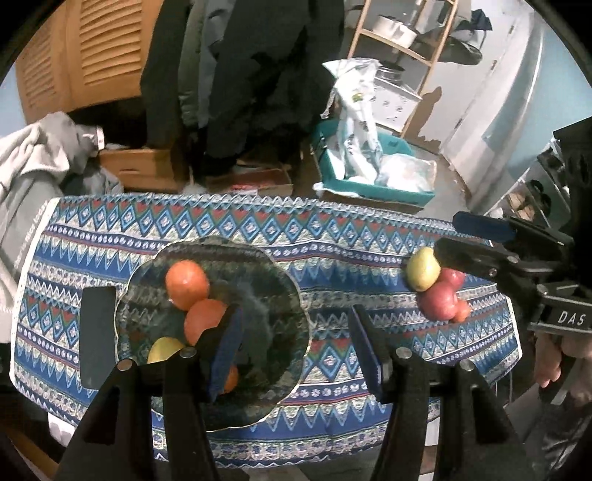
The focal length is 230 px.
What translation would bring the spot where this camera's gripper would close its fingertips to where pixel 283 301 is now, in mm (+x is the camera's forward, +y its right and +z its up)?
(149, -13, -31)

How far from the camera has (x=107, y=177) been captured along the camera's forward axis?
1.954 feet

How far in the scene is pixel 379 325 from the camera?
1.061 ft

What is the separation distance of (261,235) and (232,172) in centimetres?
51.9

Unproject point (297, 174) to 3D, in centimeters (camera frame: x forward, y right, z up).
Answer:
(70.5, 1.0, 24.1)

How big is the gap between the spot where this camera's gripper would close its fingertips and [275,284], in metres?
0.16

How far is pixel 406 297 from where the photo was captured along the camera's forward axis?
368mm

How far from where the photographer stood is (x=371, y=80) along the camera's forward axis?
1.558 ft

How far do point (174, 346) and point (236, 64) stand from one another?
1.546 feet

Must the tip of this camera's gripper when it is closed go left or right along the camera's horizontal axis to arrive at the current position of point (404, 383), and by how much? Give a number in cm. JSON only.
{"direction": "right", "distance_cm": 3.7}

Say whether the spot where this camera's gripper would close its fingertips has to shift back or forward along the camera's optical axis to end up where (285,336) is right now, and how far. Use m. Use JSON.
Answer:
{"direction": "forward", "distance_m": 0.135}

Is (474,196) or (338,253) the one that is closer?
(338,253)

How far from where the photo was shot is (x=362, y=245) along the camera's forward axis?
38.7 cm

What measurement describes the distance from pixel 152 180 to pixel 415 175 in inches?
35.16

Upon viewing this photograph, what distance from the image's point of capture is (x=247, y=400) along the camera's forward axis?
23.5cm

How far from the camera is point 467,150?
1319 millimetres

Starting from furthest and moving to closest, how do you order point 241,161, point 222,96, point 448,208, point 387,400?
point 448,208
point 241,161
point 222,96
point 387,400

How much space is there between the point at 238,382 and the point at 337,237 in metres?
0.27

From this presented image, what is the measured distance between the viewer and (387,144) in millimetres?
690

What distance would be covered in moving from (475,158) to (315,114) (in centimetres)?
163.7

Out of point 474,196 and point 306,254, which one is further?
point 474,196

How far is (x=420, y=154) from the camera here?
1.50 meters

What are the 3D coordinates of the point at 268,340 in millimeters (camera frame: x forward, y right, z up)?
(278, -34, -118)

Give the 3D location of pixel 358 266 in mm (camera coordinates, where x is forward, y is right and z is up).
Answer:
(364, 105, -27)

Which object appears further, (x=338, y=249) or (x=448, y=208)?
(x=448, y=208)

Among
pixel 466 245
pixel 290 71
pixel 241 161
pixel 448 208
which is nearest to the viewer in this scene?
pixel 466 245

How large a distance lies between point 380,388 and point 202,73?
547 millimetres
